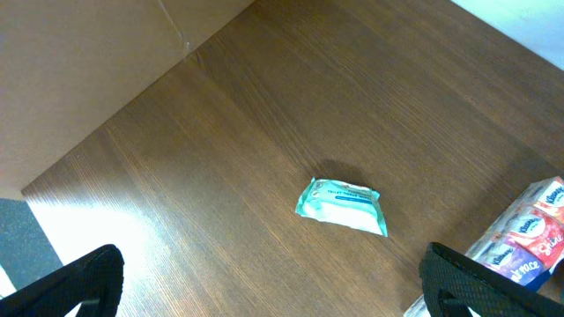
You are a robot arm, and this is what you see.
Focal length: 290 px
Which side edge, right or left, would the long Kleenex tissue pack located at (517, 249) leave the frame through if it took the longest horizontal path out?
Left
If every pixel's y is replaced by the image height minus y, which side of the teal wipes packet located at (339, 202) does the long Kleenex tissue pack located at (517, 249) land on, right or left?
Right
